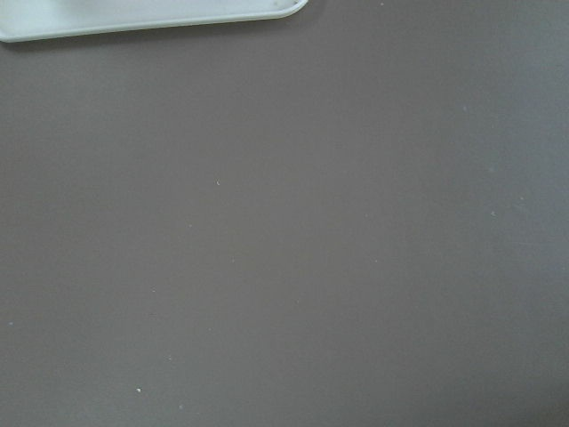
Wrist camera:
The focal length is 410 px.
The depth of pixel [484, 406] is 316 millimeters.
In camera coordinates, pixel [482, 307] has a depth of 321 millimeters.
From where the picture was taken, pixel [410, 44] is about 342 millimeters away.
The actual distance between pixel [505, 310] and pixel [266, 413] is close to 204 millimeters.
Pixel [266, 413] sits 328 millimeters from the camera.
In this image, the depth of pixel [505, 310] is roughly 320 millimeters.
Pixel [122, 224] is at a depth of 348 millimeters.
